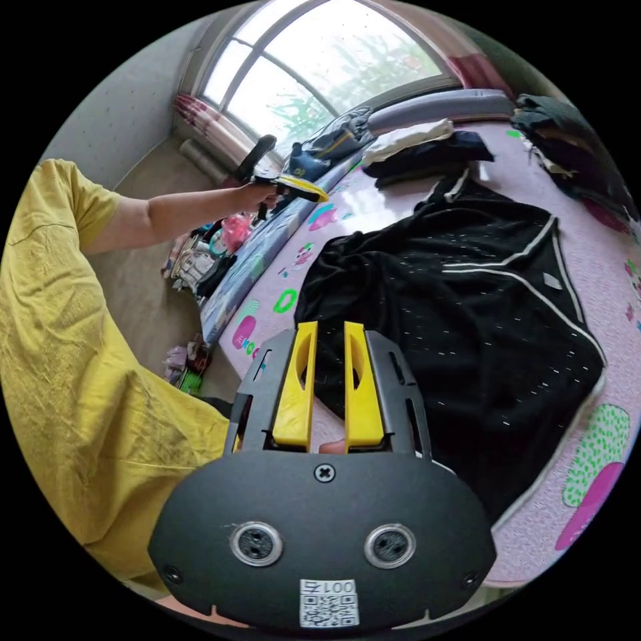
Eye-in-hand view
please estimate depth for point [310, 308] approximately 397 mm
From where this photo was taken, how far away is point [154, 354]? approximately 2237 mm
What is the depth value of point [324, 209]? approximately 715 mm
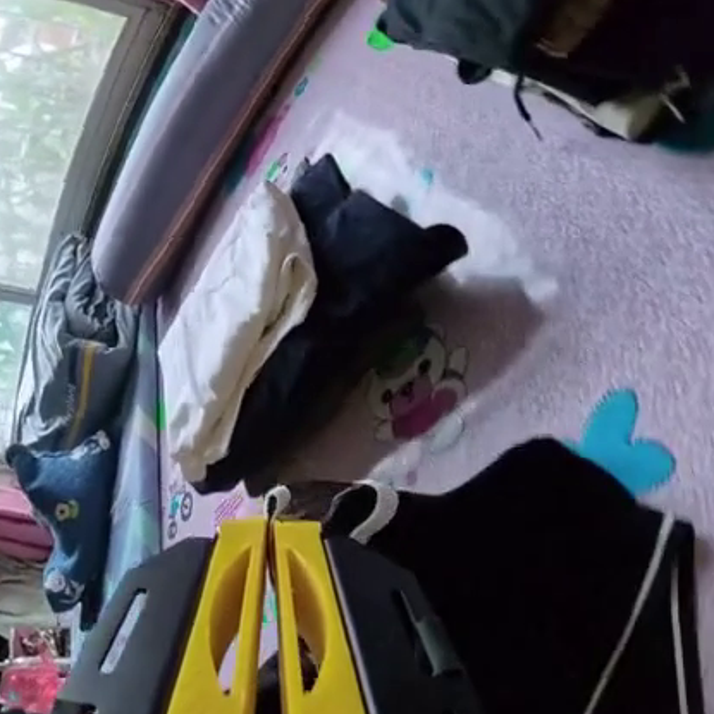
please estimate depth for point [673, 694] approximately 194 mm
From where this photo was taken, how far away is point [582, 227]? approximately 361 mm
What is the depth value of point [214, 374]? approximately 474 mm
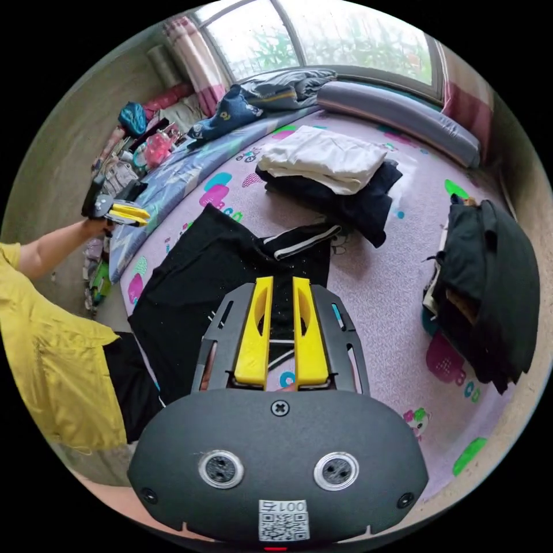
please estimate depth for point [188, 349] approximately 373 mm
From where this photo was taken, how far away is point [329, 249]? approximately 367 mm
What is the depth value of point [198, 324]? approximately 389 mm
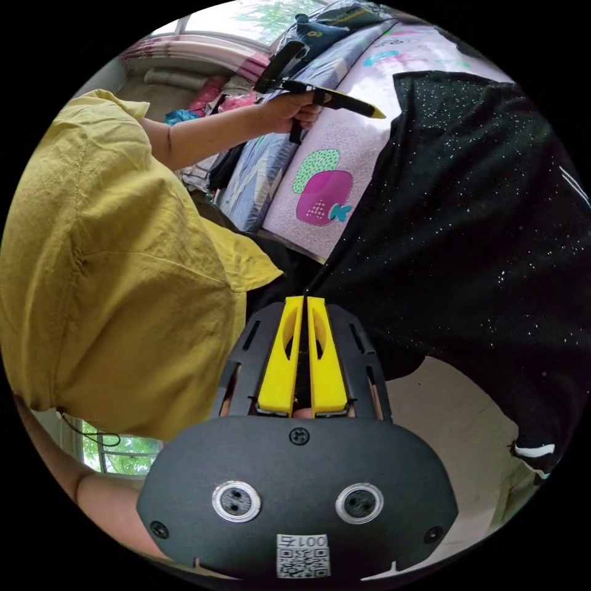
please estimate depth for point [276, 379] approximately 68 mm
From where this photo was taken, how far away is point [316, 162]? approximately 302 mm
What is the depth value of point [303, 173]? approximately 333 mm
